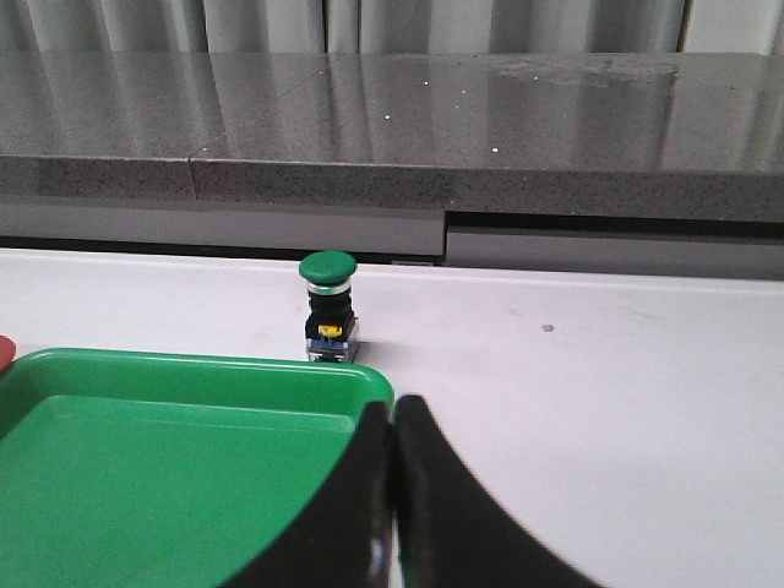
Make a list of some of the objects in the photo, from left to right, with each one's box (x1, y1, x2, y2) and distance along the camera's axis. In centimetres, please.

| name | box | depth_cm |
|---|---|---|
| green plastic tray | [0, 349, 393, 588] | 34.3 |
| black bottle with green cap | [299, 251, 359, 363] | 40.0 |

